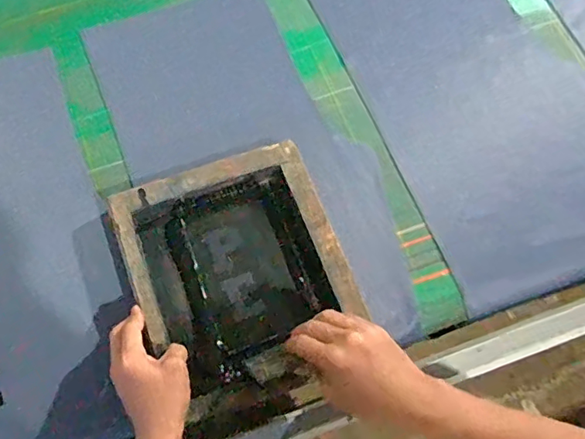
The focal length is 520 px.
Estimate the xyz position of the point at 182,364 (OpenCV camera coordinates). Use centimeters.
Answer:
(-11.5, 14.9, 53.2)

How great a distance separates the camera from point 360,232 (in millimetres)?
704

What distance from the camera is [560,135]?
2.583ft

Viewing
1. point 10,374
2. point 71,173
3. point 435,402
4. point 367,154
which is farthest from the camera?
point 367,154

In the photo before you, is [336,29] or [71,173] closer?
[71,173]

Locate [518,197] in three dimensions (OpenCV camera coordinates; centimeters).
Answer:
(29.2, -3.0, 76.0)

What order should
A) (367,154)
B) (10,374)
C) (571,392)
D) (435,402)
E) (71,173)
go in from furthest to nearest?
(571,392), (367,154), (71,173), (10,374), (435,402)

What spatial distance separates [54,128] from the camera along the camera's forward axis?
2.256 feet

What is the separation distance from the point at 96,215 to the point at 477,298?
1.634 feet

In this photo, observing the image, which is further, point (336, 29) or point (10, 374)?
point (336, 29)

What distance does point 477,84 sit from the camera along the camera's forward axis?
783 millimetres

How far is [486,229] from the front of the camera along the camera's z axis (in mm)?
742

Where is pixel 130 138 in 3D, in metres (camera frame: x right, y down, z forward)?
(-0.223, -0.112, 0.686)

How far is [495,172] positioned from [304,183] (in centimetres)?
27.5

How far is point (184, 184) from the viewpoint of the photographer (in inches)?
25.27

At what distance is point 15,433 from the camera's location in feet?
1.849

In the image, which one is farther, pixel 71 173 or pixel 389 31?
pixel 389 31

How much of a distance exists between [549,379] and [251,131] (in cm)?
139.5

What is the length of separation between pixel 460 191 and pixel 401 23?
0.253 meters

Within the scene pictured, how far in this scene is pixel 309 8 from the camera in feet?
2.572

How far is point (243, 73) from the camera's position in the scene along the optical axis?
74.4 centimetres

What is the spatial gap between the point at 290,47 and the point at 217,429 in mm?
520

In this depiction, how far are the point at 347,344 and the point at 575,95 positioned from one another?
21.41 inches
